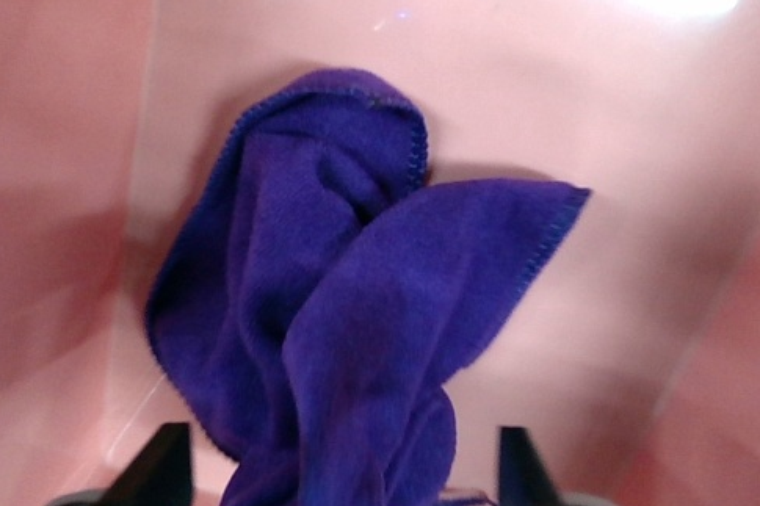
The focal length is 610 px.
Input: Figure out the three-component gripper-frame offset to the purple cloth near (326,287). Report lengths in inches. Reply in plain English.
Output: 0.3 inches left, 1.6 inches up and 0.6 inches forward to reach the purple cloth.
